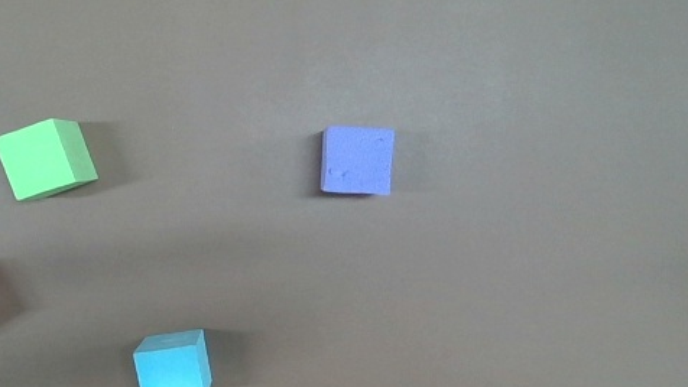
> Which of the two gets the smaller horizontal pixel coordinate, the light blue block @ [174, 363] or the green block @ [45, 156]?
the green block
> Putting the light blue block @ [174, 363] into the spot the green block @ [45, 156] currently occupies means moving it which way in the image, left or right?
left
